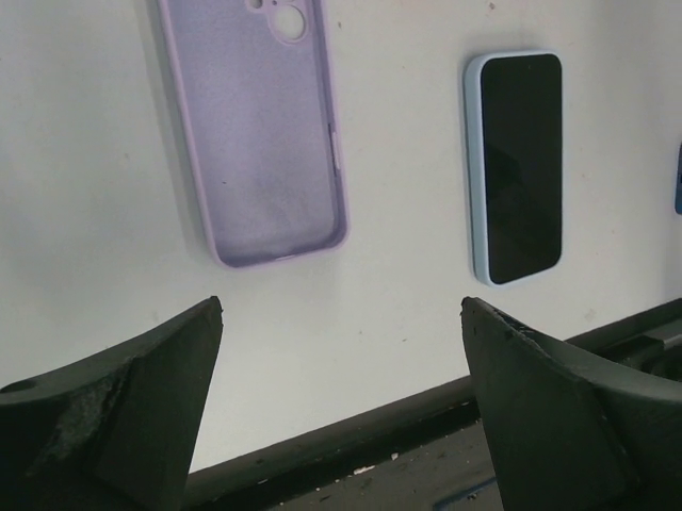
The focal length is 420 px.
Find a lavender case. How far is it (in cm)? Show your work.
Position in the image: (252, 80)
Edges: (185, 136), (331, 110)
Apparent size = √((331 - 185)² + (136 - 110)²) = 148 px
Actual size ≈ 7.6 cm
Distance = focal length · actual size / apparent size = 420 · 7.6 / 148 = 21.6 cm
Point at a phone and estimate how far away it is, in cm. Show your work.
Position in the image: (513, 87)
Edges: (511, 52), (523, 278)
Apparent size = √((523 - 511)² + (278 - 52)²) = 226 px
Actual size ≈ 14.7 cm
Distance = focal length · actual size / apparent size = 420 · 14.7 / 226 = 27.3 cm
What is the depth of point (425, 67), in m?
0.24
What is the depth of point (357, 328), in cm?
25.8
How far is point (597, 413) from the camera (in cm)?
6.9
